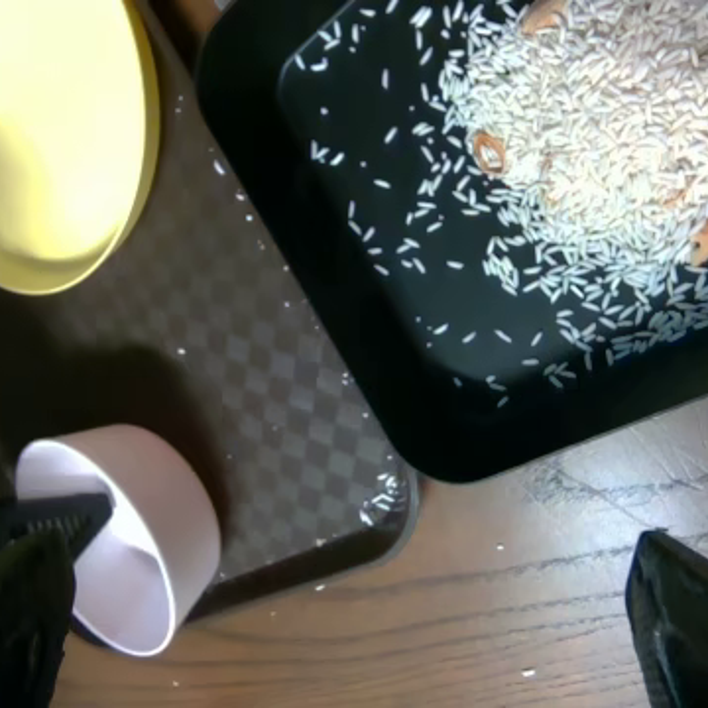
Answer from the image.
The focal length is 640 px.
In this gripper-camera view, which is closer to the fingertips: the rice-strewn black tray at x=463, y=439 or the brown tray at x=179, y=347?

the rice-strewn black tray

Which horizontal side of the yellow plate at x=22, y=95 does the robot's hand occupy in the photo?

right

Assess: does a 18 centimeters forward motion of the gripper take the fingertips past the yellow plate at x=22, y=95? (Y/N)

N

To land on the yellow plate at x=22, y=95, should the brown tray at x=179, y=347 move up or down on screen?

up

